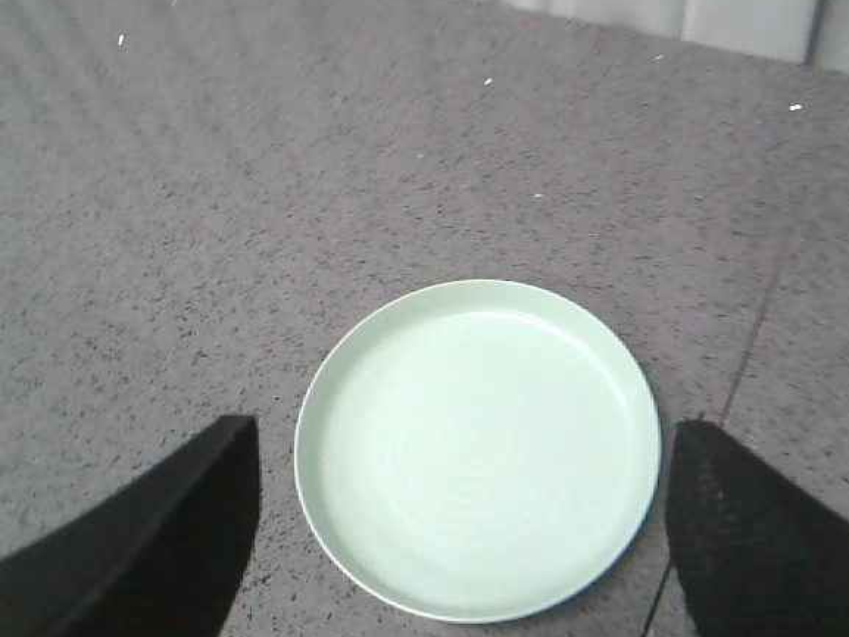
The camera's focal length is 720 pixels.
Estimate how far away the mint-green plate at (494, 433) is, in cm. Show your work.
Actual span ≈ 18.5 cm
Opposite edges: (351, 577), (603, 326)
Span in the image = √((603 − 351)² + (577 − 326)²) = 356 px
Depth = focal length × actual span ÷ span in the image = 720 × 18.5 ÷ 356 = 37.4 cm
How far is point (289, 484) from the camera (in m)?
0.38
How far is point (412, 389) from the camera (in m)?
0.41
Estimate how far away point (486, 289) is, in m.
0.43
